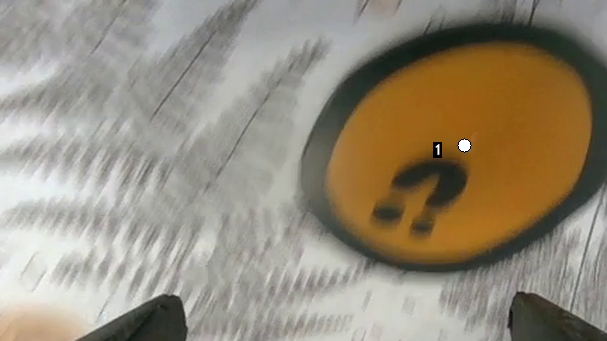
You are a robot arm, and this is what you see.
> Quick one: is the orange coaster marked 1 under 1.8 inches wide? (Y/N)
N
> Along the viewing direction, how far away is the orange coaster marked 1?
~6.7 inches
